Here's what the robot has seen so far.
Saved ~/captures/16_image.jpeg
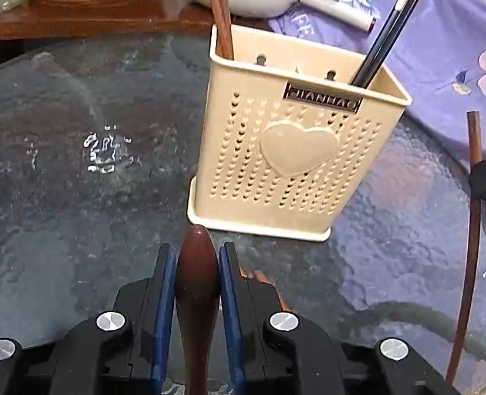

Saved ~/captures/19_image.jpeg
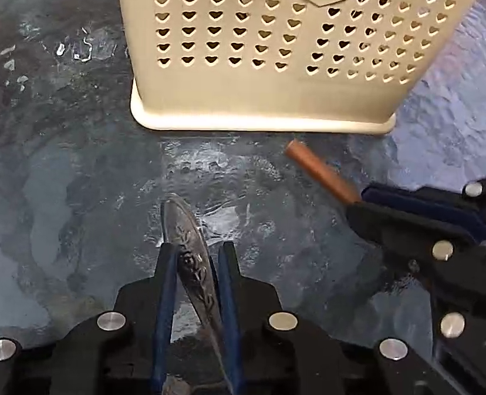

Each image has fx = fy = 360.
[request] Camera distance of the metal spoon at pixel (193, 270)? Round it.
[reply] Around 0.12m.
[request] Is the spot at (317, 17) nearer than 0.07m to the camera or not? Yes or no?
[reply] No.
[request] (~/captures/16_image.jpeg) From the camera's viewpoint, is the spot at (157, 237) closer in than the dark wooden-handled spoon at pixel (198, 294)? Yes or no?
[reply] No.
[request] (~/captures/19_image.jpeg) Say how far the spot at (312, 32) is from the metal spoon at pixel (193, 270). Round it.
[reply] Around 0.09m.
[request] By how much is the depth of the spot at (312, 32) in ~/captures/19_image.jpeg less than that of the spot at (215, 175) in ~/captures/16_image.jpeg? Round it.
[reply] 0.16m.
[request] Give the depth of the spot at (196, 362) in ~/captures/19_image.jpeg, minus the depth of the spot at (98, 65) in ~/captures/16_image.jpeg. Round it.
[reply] -0.36m.
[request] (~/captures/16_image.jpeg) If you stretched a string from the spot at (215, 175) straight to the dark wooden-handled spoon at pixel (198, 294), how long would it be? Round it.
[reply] Around 0.16m.
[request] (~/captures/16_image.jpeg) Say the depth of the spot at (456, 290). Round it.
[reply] Around 0.33m.
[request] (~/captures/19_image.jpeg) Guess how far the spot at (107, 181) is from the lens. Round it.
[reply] Around 0.14m.
